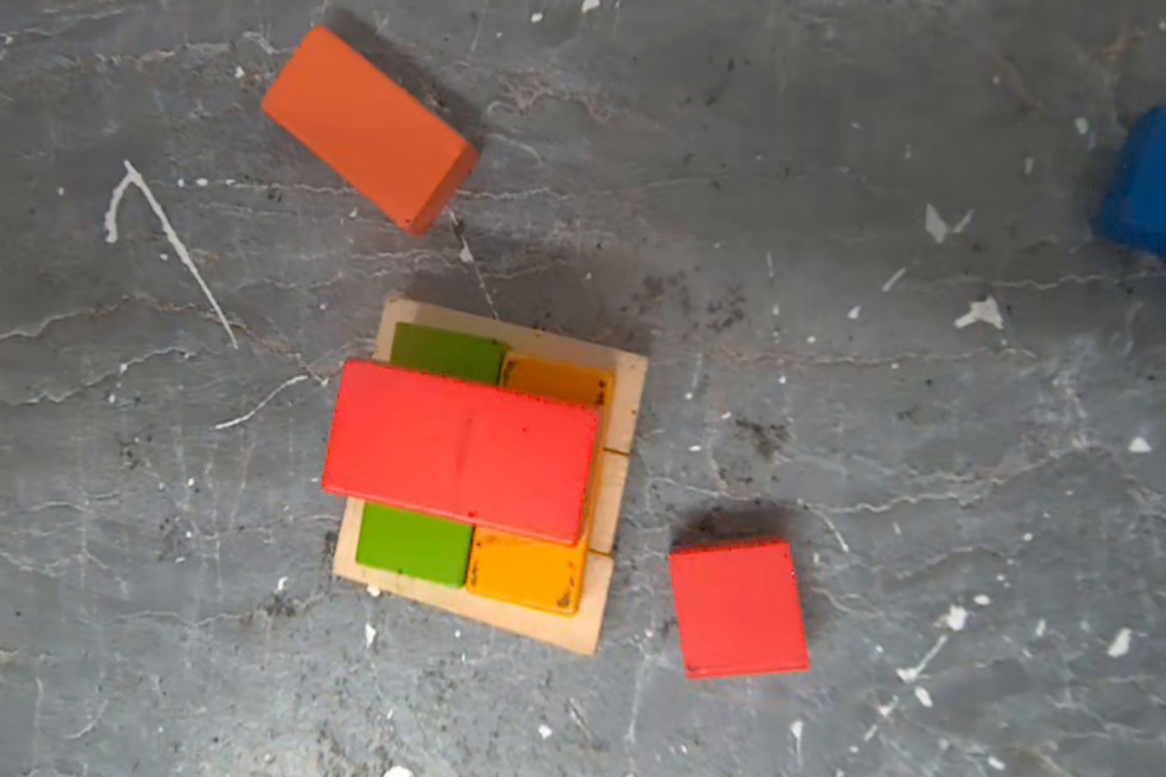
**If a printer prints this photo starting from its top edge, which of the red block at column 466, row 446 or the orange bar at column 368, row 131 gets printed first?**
the orange bar

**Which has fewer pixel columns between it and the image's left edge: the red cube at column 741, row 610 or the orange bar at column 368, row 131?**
the orange bar

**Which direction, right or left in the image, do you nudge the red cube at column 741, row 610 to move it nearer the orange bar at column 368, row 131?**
left

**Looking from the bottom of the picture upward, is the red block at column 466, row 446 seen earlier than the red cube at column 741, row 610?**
no

